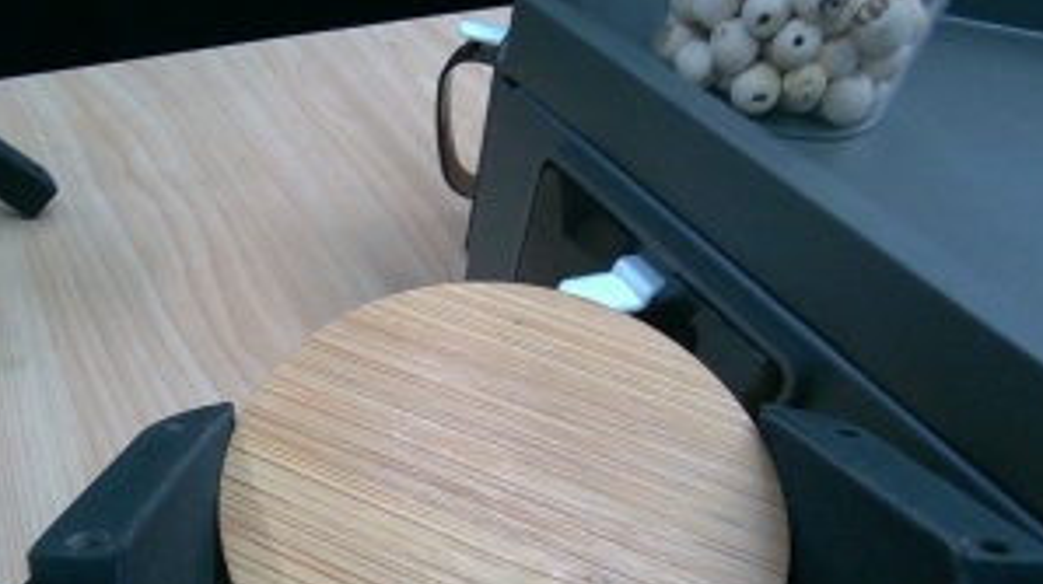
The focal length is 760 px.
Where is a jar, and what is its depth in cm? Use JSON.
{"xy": [509, 547], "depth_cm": 8.4}
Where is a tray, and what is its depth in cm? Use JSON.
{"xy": [915, 274], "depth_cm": 11.9}
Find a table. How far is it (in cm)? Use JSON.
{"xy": [215, 201], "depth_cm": 36.7}
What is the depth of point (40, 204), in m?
0.34
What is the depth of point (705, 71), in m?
0.19
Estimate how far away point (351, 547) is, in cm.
8.4
